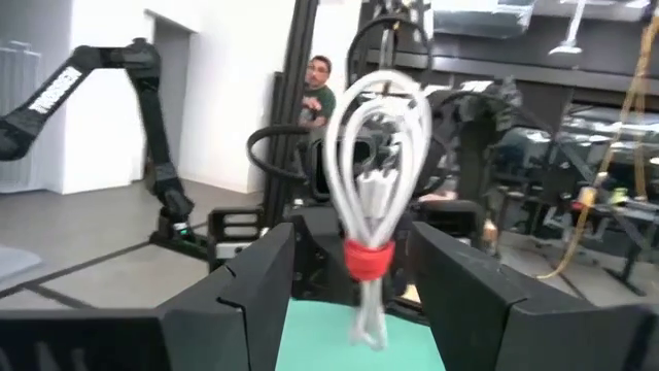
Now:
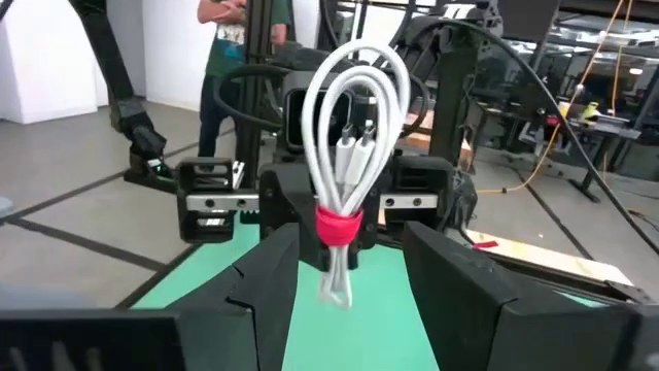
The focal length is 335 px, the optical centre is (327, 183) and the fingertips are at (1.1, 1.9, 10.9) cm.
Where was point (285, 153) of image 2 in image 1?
[312, 200]
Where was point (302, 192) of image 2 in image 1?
[329, 234]
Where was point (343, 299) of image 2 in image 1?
[376, 339]
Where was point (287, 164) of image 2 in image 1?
[314, 208]
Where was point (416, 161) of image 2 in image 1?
[443, 204]
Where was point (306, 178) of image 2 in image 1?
[333, 221]
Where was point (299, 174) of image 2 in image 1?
[326, 217]
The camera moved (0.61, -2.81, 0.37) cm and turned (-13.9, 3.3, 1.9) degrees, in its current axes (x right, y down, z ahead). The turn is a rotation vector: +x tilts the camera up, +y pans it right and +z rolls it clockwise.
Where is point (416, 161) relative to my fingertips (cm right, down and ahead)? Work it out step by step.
In image 1: (443, 204)
Lens distortion: small
Without the rotation = (443, 204) rotated by (13.9, -3.3, -1.9) degrees = (423, 119)
Parallax in y = 119 − 161 = -42 px
Pixels from centre = 119 − 183 = -64 px
Depth = (focal length × move down − pixels from centre × move ahead) / parallax = (335 × (-2.81) − (-64) × 0.37) / (-42) = (-941.35 − (-23.68)) / (-42) = -917.67 / (-42) = 21.8 cm
Right of the camera = (x − centre x) × depth / focal length = (416 − 327) × 21.8 / 335 = 5.8 cm
Down from the camera = (y − centre y) × depth / focal length = (161 − 183) × 21.8 / 335 = -1.4 cm
Offset = (right, down, depth) − fingertips = (5.8, -1.4, 21.8) − (1.1, 1.9, 10.9) = (4.7, -3.3, 10.9) cm
Between the fingers? no
